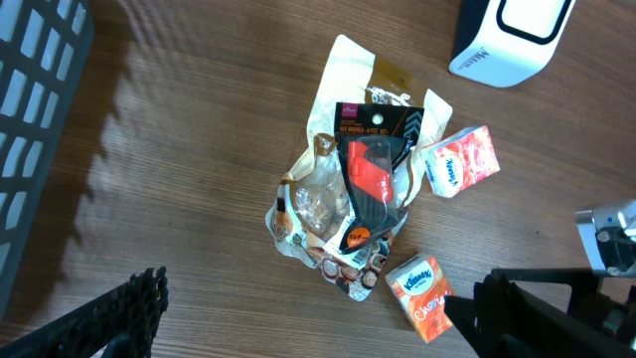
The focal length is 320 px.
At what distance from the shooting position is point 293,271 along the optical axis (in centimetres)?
31.5

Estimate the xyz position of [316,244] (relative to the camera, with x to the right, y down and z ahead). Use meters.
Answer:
(-0.002, 0.058, 0.294)

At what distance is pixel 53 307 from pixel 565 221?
548mm

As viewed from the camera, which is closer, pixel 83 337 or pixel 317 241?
pixel 83 337

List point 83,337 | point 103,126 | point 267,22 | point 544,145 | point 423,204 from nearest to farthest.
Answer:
point 83,337 → point 103,126 → point 267,22 → point 423,204 → point 544,145

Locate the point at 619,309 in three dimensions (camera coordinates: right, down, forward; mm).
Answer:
(184, 79, 196)

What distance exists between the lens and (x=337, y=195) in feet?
0.97

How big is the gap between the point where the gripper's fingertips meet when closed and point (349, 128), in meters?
0.22

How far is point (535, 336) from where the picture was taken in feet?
0.23

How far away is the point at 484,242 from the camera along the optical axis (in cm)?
36.7

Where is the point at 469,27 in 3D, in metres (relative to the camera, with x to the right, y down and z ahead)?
(0.156, -0.158, 0.331)

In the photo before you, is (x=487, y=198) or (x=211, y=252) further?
(x=487, y=198)

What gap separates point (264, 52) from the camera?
31.6cm

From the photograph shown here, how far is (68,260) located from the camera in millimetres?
271

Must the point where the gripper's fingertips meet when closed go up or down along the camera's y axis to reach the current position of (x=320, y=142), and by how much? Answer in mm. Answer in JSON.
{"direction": "up", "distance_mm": 70}

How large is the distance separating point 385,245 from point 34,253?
0.31m

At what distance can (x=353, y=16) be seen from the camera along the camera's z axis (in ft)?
1.11

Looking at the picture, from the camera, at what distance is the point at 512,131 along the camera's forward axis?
15.05 inches

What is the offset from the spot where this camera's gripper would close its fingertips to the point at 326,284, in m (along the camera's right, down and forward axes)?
(0.009, 0.071, 0.227)

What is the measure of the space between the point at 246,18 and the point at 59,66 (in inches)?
6.39

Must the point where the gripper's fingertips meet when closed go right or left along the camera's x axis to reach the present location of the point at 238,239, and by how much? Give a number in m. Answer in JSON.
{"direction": "left", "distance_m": 0.075}

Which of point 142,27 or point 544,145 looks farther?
point 544,145

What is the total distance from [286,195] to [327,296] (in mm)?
114

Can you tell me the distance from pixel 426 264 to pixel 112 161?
1.005ft

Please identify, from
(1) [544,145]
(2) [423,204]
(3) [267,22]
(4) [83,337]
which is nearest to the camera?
(4) [83,337]

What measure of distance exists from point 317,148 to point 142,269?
0.19 m

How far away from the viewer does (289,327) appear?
312 millimetres
